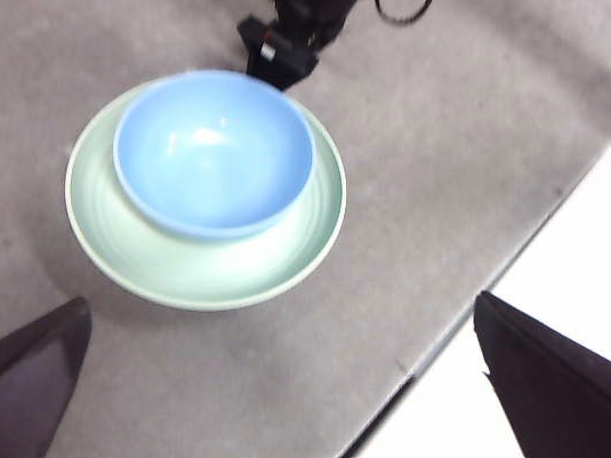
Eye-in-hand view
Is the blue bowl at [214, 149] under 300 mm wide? yep
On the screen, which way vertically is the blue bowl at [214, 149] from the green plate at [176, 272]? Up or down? up
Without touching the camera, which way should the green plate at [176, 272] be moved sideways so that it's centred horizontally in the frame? right
